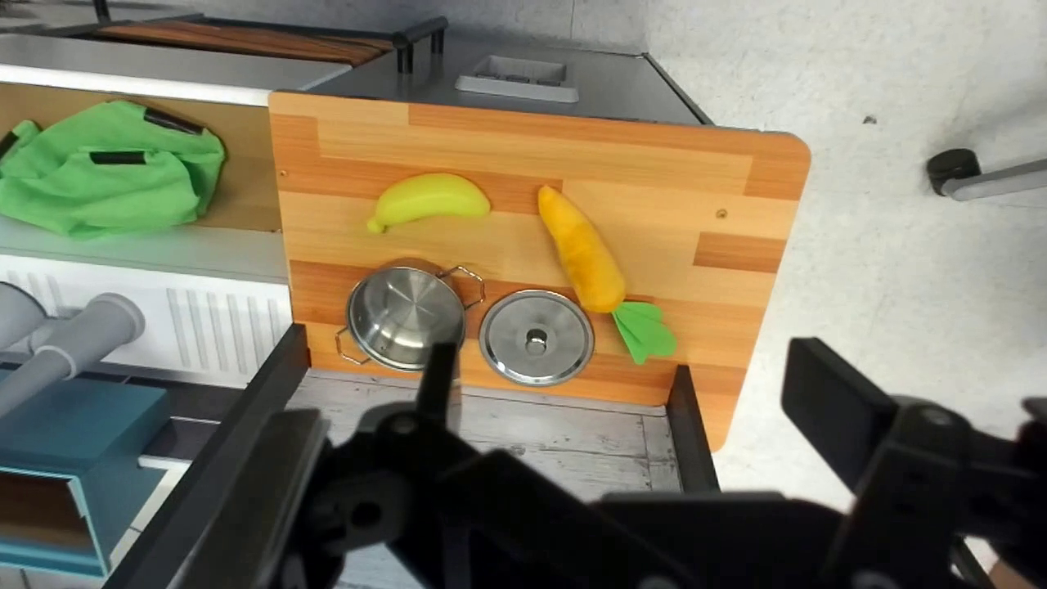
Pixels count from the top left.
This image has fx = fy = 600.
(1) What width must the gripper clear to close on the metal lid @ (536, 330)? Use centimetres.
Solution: roughly 9.7 cm
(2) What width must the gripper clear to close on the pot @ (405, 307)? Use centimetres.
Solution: roughly 10.0 cm
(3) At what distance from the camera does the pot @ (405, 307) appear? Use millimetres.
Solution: roughly 514 mm
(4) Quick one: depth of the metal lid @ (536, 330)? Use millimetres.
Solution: roughly 510 mm
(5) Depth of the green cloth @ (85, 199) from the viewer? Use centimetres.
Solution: roughly 57.0 cm
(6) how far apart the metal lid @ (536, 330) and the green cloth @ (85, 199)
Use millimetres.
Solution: roughly 447 mm
